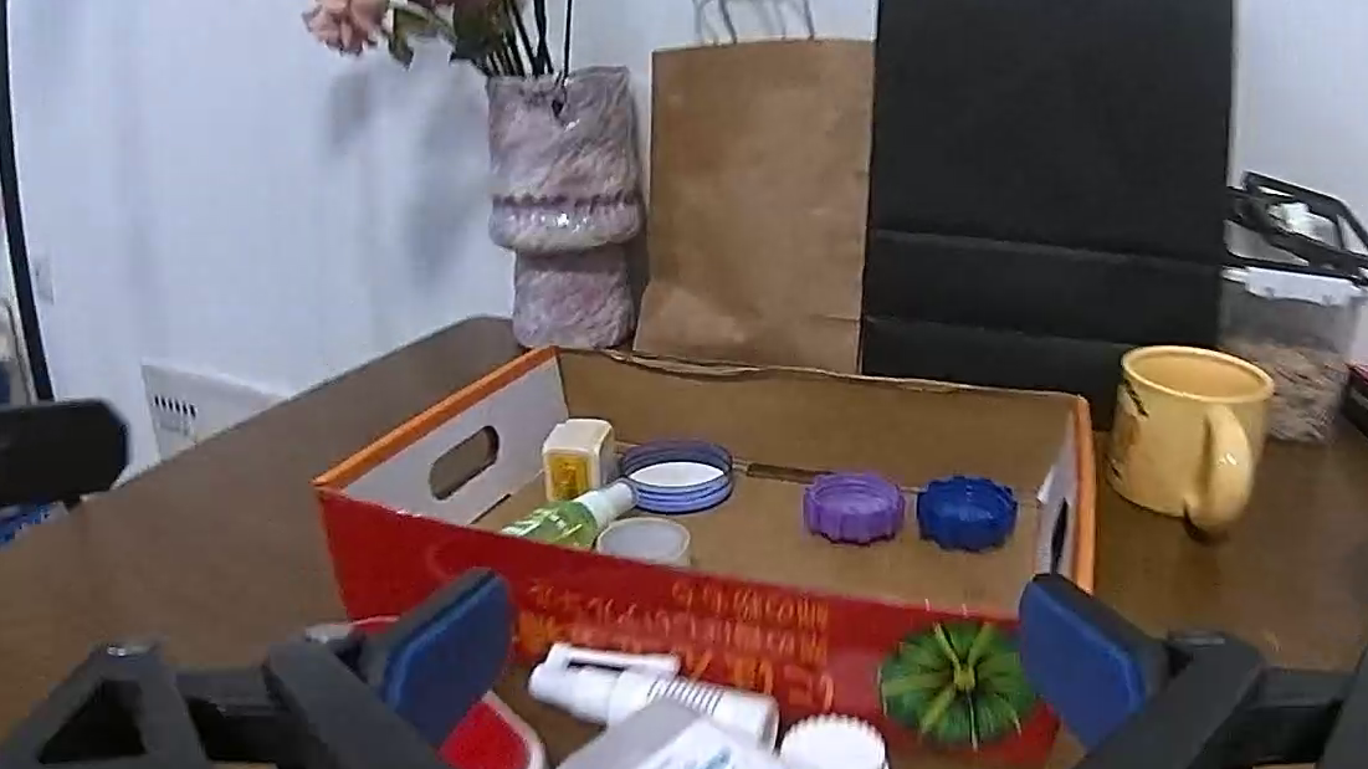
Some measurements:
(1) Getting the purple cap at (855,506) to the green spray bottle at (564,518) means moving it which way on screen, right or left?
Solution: Left
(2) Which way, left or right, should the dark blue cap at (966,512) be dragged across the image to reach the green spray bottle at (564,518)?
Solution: Left
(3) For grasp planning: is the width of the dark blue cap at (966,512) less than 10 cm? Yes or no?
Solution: Yes
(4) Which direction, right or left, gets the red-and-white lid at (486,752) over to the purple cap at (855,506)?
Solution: Right
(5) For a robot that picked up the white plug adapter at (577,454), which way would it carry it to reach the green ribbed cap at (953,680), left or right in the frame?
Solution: Right
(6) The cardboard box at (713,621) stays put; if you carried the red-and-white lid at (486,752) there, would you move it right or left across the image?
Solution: Right
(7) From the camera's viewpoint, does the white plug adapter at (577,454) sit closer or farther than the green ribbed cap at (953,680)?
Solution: Farther
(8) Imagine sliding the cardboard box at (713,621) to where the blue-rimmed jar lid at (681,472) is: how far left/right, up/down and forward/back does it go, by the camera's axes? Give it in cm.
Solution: 3.2 cm to the left, 3.1 cm up, 21.9 cm forward
